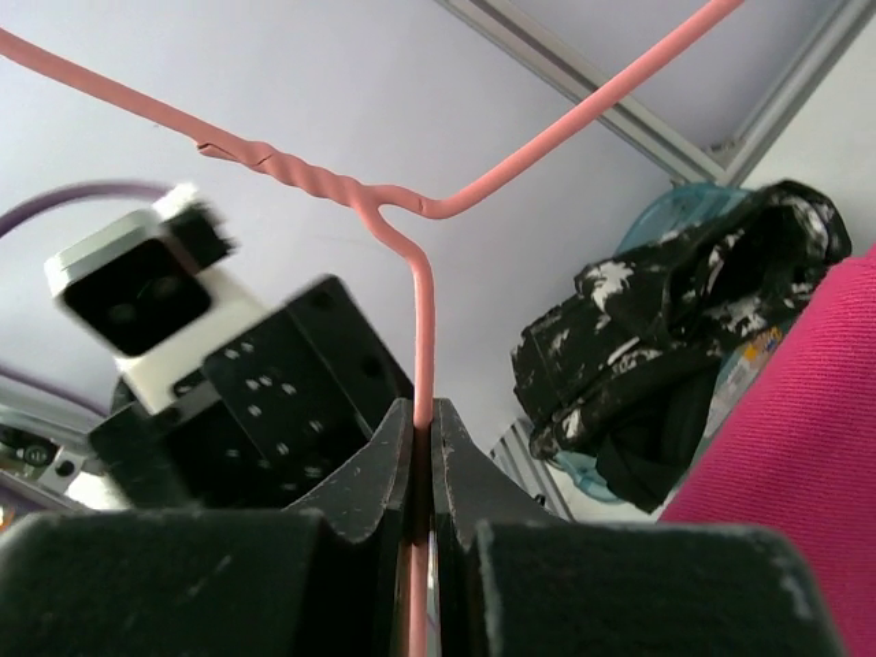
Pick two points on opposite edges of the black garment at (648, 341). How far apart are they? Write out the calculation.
Physical span ≈ 29.9 cm
Edge pixels: (567, 450), (765, 187)
Span in pixels = √((765 - 567)² + (450 - 187)²) = 329 px
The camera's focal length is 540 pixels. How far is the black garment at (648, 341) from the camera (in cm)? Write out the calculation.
Depth = focal length × physical span / span in pixels = 540 × 29.9 / 329 = 49.1 cm
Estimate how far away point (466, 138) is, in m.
0.650
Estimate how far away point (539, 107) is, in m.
0.645
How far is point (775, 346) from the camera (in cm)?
51.9
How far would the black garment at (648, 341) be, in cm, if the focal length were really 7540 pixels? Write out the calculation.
Depth = focal length × physical span / span in pixels = 7540 × 29.9 / 329 = 685.2 cm
